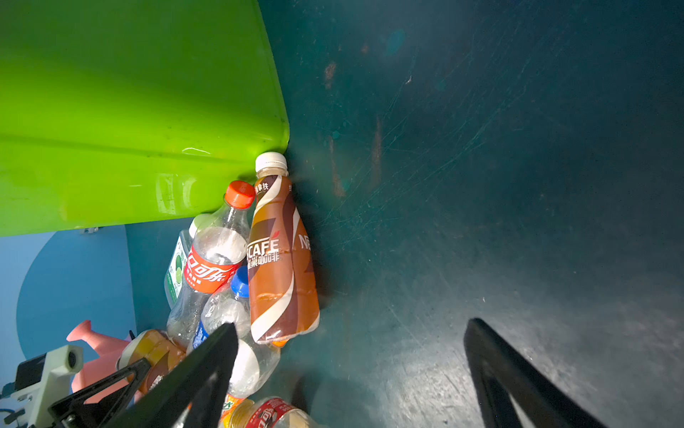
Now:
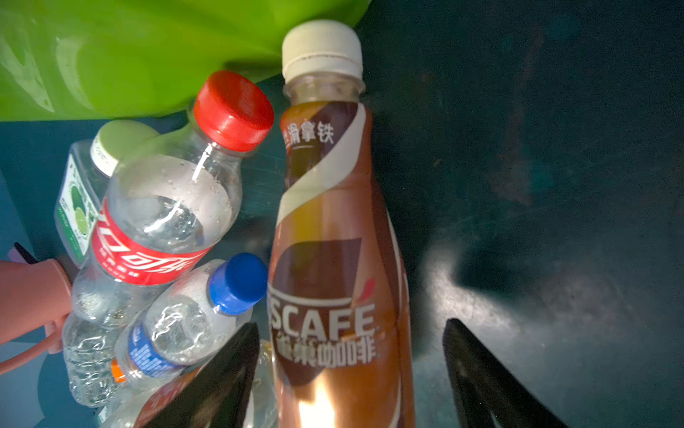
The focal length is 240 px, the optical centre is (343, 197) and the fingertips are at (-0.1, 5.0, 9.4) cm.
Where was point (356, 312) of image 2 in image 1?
[270, 242]
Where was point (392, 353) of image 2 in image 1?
[287, 258]
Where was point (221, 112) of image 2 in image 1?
[234, 194]
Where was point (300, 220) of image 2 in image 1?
[257, 216]
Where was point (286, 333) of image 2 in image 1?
[249, 258]
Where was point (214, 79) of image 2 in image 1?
[231, 183]
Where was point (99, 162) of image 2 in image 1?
[192, 233]
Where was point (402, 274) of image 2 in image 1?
[296, 232]
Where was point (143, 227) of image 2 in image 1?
[205, 251]
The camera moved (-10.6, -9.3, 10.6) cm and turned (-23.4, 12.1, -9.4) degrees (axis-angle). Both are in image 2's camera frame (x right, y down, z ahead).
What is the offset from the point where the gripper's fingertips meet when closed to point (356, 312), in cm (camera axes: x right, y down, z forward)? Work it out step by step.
Match in image 1: (270, 242)
Lens distortion: small
Corrected for the turn = (270, 242) rotated by (23.4, -12.1, 9.4) degrees = (209, 123)
Parallax in y = 123 − 312 = -189 px
Pixels from centre = 123 − 197 = -74 px
Depth = (focal length × move down − pixels from centre × move ahead) ÷ parallax = (240 × (-9.3) − (-74) × 10.6) ÷ (-189) = (-2232 − (-784.4)) ÷ (-189) = -1447.6 ÷ (-189) = 7.7 cm
Right of the camera ≈ 0.4 cm
Down from the camera ≈ 3.5 cm
From the fingertips = (right, down, depth) − fingertips = (0.4, 3.5, 7.7) − (-0.1, 5.0, 9.4) = (0.5, -1.5, -1.7) cm
Between the fingers? no
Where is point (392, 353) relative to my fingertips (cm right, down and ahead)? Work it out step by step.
Match in image 1: (287, 258)
Lens distortion: small
Corrected for the turn = (287, 258) rotated by (23.4, -12.1, 9.4) degrees = (229, 144)
Parallax in y = 144 − 353 = -209 px
Pixels from centre = 144 − 197 = -53 px
Depth = (focal length × move down − pixels from centre × move ahead) ÷ parallax = (240 × (-9.3) − (-53) × 10.6) ÷ (-209) = (-2232 − (-561.8)) ÷ (-209) = -1670.2 ÷ (-209) = 8.0 cm
Right of the camera ≈ 1.6 cm
Down from the camera ≈ 4.9 cm
From the fingertips = (right, down, depth) − fingertips = (1.6, 4.9, 8.0) − (-0.1, 5.0, 9.4) = (1.7, -0.1, -1.4) cm
Between the fingers? yes
